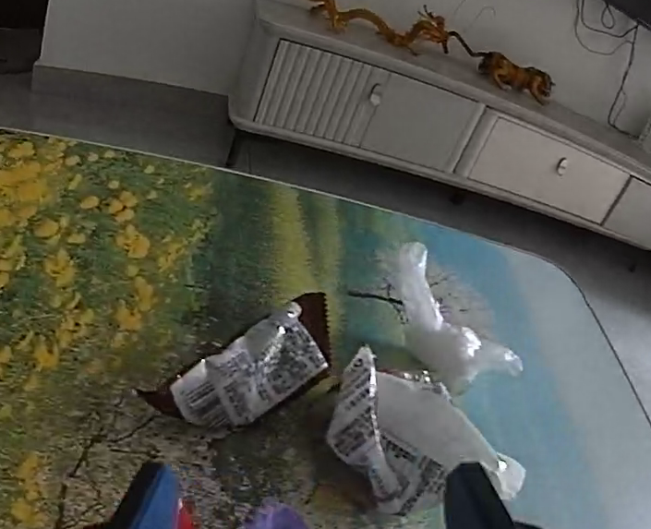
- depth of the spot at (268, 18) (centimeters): 128.9
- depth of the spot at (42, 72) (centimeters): 148.3
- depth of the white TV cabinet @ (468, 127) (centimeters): 149.6
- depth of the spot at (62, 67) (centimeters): 149.4
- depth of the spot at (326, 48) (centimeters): 130.8
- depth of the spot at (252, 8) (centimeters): 146.4
